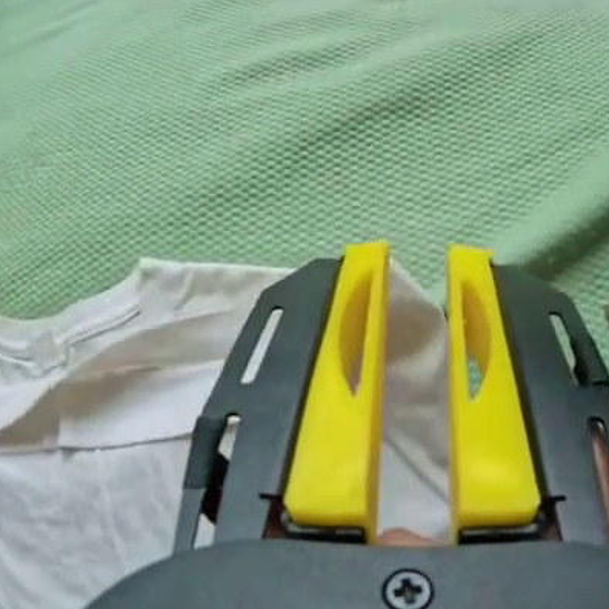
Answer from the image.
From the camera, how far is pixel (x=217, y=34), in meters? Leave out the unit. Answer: 0.355
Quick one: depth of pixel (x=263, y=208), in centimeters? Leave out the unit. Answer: 28.8
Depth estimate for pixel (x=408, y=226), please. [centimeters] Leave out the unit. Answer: 26.0
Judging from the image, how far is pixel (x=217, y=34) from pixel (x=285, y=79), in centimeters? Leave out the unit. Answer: 10.5
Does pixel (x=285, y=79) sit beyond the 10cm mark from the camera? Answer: yep
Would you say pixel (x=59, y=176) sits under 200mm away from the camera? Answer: nope
